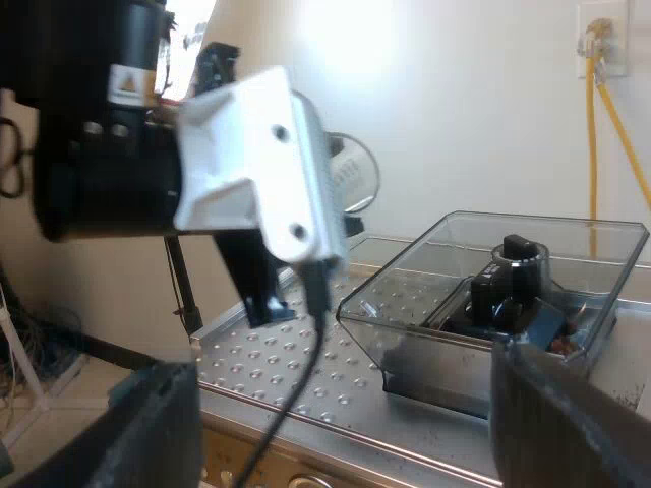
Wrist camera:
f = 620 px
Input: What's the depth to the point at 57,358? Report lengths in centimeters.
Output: 280.2
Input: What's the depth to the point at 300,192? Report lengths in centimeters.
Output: 25.4
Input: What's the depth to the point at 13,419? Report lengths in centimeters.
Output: 239.3
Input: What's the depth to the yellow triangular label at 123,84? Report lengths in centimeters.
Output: 28.0
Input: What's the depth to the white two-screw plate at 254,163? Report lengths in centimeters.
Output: 27.0
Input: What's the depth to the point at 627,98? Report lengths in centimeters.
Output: 101.0
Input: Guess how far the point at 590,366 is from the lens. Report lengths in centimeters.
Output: 36.1
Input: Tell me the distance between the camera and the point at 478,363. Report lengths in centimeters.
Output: 33.1
